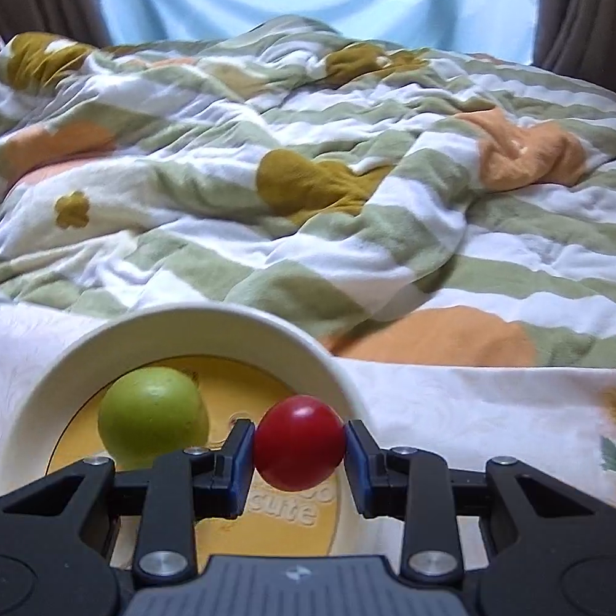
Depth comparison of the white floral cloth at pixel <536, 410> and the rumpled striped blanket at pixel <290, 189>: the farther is the rumpled striped blanket.
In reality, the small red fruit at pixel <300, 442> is 0.026 meters wide.
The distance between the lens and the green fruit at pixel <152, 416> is 0.189 meters.
